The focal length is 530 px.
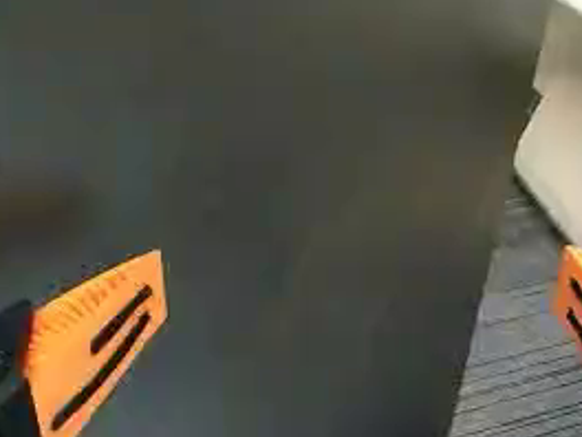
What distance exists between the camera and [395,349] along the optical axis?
541 mm

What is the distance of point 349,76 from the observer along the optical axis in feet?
0.880

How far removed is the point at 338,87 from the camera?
26.6 centimetres

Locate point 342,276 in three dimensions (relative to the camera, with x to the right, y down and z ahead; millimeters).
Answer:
(37, 39, 375)

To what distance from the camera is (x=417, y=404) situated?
71.5 centimetres

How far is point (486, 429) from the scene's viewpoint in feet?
3.555

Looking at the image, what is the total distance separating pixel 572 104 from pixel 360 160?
4.240 ft

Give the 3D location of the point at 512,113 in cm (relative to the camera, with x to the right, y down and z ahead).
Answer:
(22.1, -10.5, 49.5)

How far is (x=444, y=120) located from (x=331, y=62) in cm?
16.3

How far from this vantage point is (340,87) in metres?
0.267

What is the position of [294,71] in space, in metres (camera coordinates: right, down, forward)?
(0.002, -0.069, 0.238)

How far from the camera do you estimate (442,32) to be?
318 mm

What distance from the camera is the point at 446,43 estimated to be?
0.330 m

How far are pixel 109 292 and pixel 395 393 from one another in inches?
19.85

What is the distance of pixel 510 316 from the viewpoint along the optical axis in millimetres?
1252
